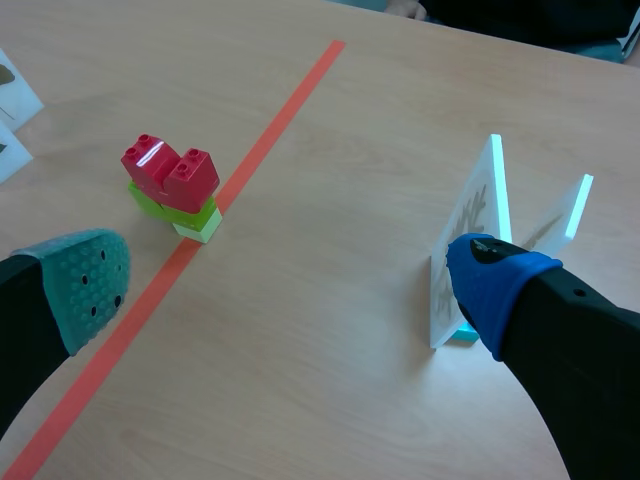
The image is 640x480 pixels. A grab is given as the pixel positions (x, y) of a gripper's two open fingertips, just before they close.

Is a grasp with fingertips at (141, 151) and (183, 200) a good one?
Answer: No

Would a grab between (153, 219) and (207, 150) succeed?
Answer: Yes

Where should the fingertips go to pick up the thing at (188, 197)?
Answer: [[126, 174], [220, 187]]

